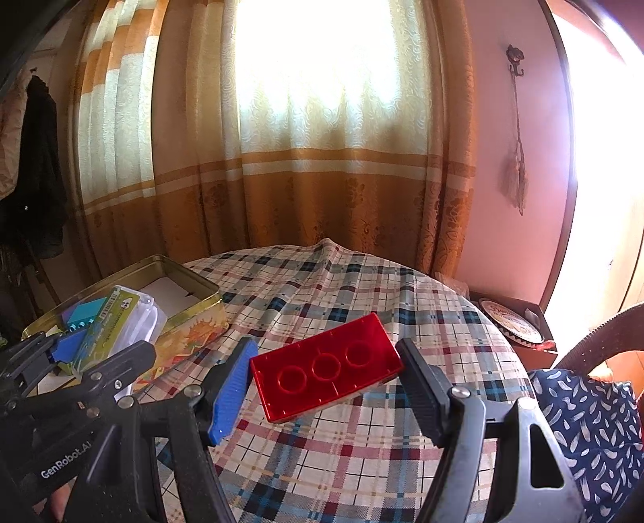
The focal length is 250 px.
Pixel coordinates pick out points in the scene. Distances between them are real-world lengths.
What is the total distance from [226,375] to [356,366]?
0.05m

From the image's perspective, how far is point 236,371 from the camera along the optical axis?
0.09 metres

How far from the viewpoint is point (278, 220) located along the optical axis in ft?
2.35

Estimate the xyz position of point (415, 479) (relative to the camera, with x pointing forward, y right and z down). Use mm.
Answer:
(113, 59, 133)

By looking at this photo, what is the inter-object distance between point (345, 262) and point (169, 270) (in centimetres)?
28.7

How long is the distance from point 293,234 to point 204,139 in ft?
1.42

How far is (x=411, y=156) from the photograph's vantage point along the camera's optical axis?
53.9cm

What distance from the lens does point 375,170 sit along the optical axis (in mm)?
596

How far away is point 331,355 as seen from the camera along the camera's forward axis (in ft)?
0.34

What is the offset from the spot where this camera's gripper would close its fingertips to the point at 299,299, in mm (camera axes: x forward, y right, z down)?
(192, -35, -8)

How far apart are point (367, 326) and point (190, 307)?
183mm

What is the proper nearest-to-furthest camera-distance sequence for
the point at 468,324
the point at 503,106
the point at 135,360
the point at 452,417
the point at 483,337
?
the point at 452,417, the point at 135,360, the point at 483,337, the point at 468,324, the point at 503,106

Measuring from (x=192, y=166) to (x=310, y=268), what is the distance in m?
0.58

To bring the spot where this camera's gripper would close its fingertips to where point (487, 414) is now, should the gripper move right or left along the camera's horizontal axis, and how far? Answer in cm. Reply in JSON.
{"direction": "right", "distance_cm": 5.4}

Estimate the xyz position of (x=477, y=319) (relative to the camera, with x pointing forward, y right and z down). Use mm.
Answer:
(247, 179, 50)

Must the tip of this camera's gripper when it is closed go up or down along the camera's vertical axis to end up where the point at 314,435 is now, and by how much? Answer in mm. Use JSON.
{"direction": "down", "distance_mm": 80}

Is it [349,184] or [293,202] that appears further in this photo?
[293,202]

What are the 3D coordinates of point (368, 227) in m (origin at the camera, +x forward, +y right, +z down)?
(0.655, 0.117, -0.136)

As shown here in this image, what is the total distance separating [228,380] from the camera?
0.08 meters

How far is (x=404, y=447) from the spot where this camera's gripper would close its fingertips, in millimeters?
101

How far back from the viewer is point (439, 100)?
1.363ft

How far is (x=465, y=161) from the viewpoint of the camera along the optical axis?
1.500ft

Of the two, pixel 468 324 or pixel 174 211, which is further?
pixel 174 211

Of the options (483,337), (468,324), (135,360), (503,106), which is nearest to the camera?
(135,360)

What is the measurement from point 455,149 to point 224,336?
0.59 metres

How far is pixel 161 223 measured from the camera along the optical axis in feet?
2.17
